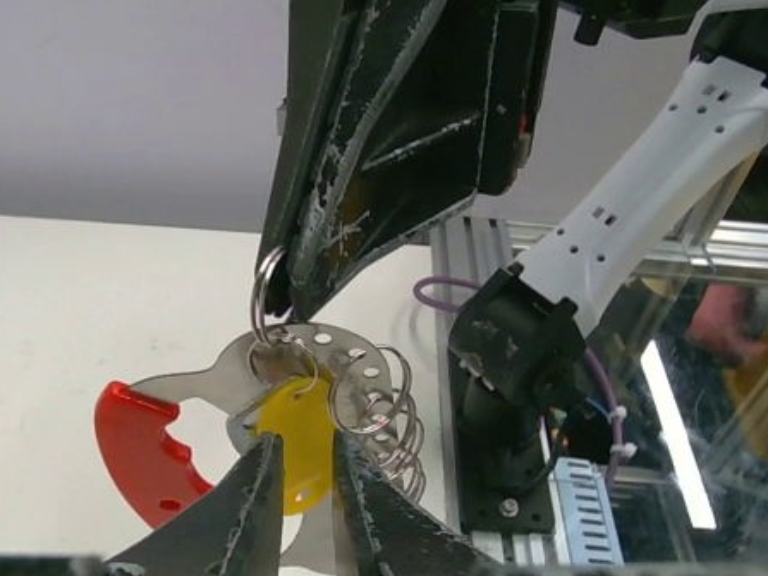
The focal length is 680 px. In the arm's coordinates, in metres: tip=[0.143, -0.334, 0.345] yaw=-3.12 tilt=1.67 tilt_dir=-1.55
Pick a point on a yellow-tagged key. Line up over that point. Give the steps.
Yellow-tagged key: at (296, 411)
Spot straight below the gripper: (309, 482)
Error right in the image ~ -0.004 m
Error up in the image ~ 0.012 m
Image right, in the arm's axes = (cos(yaw), sin(yaw)) = (cos(-3.12), sin(-3.12)) = (-1.000, -0.022)
Image up, in the arm's axes = (-sin(yaw), cos(yaw)) = (0.022, -1.000)
Move = error right * image right + error up * image up = -0.004 * (-1.000, -0.022) + 0.012 * (0.022, -1.000) = (0.004, -0.012) m
Target = tip + move = (0.143, -0.334) + (0.004, -0.012) = (0.147, -0.346) m
Length of the move = sqrt(0.004**2 + (-0.012)**2) = 0.013 m
Already lined up (within 0.02 m)? 0.013 < 0.02, so yes
